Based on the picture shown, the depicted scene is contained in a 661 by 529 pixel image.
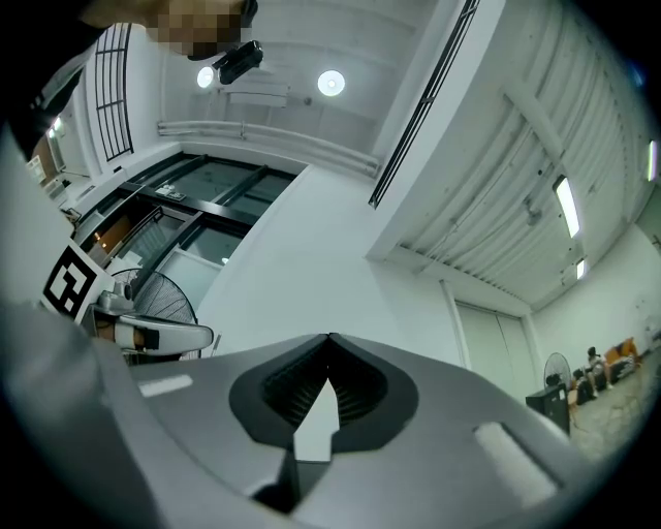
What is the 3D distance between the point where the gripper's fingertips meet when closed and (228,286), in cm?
112.5

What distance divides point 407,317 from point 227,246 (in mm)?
1981

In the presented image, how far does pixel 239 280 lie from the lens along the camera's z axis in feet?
3.38

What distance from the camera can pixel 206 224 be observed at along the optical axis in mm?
1636

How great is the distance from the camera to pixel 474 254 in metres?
1.58

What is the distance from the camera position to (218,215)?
5.278 ft

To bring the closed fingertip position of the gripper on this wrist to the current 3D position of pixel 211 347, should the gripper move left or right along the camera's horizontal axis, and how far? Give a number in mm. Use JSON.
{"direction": "left", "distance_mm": 676}

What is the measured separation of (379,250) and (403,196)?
56.4 cm

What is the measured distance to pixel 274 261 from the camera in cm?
121.8

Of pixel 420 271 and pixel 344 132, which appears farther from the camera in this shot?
pixel 344 132

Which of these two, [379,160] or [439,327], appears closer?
[439,327]

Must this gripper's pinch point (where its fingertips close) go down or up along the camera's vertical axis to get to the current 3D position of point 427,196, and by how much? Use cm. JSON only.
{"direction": "up", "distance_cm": 53.6}

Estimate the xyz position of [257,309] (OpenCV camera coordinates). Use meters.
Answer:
(-0.478, 0.332, 0.952)

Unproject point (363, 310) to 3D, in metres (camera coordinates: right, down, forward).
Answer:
(0.260, 0.403, 1.179)

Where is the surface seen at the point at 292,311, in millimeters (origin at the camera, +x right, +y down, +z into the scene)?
(-253, 356, 1017)

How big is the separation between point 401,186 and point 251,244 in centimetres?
135.5

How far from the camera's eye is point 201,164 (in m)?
2.54

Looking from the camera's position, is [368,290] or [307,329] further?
[368,290]

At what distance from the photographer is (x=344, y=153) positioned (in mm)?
2744

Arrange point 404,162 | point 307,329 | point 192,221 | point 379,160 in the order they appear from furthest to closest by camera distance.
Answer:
point 379,160 > point 192,221 > point 404,162 > point 307,329

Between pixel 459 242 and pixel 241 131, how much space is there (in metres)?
4.35

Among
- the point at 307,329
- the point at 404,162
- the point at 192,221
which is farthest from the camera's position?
the point at 192,221

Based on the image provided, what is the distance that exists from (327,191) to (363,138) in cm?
211.6

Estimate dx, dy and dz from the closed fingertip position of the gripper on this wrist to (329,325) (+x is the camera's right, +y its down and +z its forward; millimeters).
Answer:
(7, 409, 923)

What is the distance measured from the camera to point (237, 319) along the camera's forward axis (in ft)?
2.84

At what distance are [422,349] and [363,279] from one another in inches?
31.82

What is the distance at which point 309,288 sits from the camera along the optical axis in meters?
1.16
